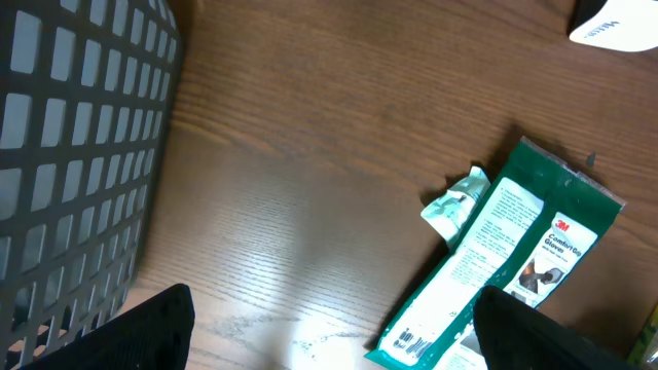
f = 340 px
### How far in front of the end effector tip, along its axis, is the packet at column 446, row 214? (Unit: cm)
24cm

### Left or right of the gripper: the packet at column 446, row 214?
Right

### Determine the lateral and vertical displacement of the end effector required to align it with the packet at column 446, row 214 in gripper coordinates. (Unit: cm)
13cm right / 11cm down

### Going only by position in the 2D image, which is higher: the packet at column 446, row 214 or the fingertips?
The packet at column 446, row 214

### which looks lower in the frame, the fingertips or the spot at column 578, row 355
The spot at column 578, row 355

